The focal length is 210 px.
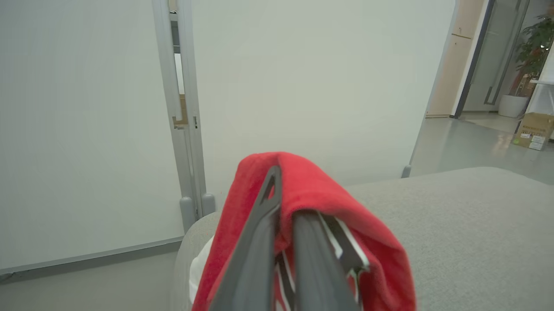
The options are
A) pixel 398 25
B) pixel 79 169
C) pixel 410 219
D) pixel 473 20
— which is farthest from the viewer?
pixel 473 20

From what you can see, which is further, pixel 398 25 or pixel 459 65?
pixel 459 65

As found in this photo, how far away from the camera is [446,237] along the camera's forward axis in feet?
1.334

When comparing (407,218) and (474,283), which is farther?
(407,218)

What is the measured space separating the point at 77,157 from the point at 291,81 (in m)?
0.650

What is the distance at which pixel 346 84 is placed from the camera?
76.5cm

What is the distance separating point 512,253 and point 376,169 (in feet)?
2.108

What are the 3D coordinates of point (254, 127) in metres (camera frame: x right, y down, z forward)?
(-0.072, -0.090, 0.700)

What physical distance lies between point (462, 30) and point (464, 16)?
0.624 feet

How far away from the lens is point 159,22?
1.684ft

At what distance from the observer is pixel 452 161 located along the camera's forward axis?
1.865m

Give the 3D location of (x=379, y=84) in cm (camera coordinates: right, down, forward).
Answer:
(39.9, -27.0, 81.6)

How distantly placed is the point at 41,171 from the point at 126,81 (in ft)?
1.093

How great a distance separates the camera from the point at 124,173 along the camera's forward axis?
0.612 meters

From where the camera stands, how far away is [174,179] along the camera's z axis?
0.674m

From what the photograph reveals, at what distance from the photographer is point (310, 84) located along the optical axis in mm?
714

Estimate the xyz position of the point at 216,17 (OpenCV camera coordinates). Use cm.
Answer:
(-15.9, -36.0, 55.1)

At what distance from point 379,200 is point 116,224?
78.1 centimetres

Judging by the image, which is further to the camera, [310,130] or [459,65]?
[459,65]

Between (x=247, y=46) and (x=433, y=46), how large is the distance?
77.3 cm

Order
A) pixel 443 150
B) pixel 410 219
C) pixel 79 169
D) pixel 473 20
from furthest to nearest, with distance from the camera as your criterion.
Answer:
pixel 473 20 → pixel 443 150 → pixel 79 169 → pixel 410 219

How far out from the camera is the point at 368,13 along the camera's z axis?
69.2 cm

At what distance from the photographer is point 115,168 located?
1.963 ft
